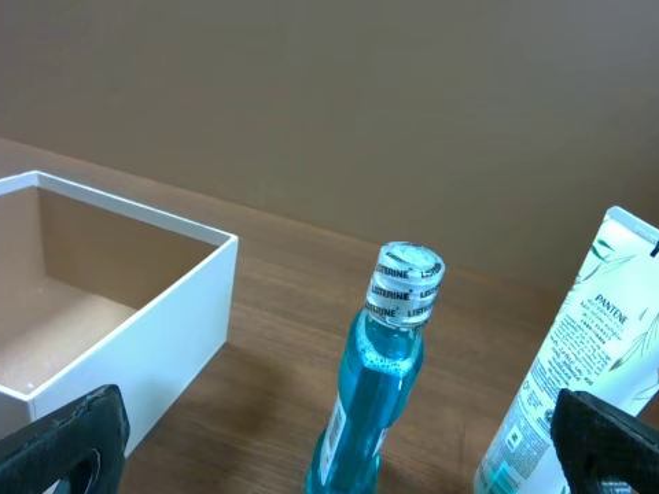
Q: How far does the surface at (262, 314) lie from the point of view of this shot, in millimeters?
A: The depth is 433 mm.
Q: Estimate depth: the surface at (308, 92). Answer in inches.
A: Estimated at 22.3 in.
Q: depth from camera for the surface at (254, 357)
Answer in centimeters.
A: About 37.7 cm from the camera.
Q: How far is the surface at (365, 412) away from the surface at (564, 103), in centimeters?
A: Somewhere around 46.5 cm.
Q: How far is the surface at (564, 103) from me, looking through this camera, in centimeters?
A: That's 50.5 cm.
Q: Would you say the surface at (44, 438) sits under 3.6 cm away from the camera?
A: Nope
